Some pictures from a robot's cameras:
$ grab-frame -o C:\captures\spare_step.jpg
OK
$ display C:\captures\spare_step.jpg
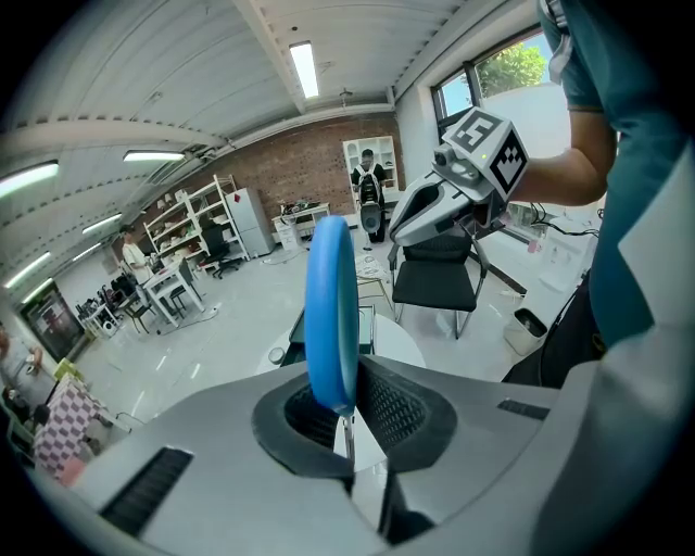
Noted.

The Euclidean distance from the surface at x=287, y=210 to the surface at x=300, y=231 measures 84 cm.
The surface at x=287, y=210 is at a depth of 342 cm.
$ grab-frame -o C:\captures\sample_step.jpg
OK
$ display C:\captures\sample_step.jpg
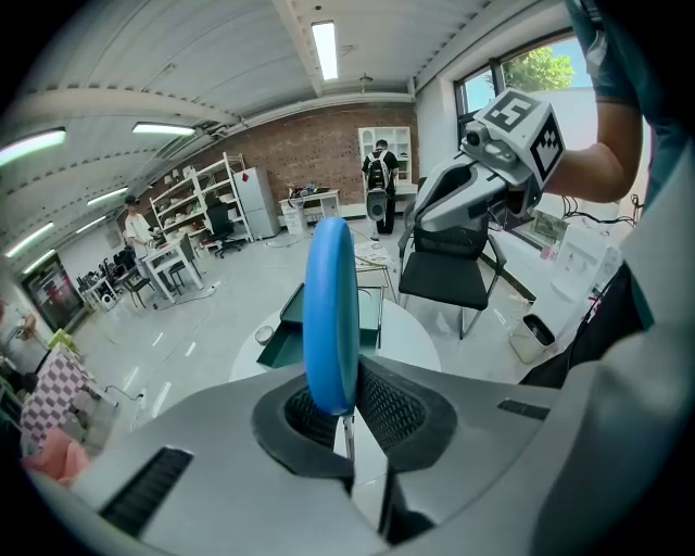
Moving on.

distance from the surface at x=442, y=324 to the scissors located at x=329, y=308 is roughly 148 cm
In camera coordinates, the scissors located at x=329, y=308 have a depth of 6 cm.
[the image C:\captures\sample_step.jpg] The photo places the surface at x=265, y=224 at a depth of 356 cm.
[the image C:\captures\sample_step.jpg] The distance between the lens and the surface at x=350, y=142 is 314 cm.
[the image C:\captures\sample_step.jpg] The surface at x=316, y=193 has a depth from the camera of 334 cm.
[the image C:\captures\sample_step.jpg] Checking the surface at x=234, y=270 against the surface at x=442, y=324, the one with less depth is the surface at x=442, y=324.
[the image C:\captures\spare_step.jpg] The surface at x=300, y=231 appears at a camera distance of 420 cm.
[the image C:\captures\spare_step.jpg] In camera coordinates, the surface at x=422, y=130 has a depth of 233 cm.
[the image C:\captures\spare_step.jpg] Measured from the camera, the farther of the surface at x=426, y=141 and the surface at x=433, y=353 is the surface at x=426, y=141.
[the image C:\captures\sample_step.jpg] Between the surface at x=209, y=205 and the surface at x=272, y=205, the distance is 159 cm.
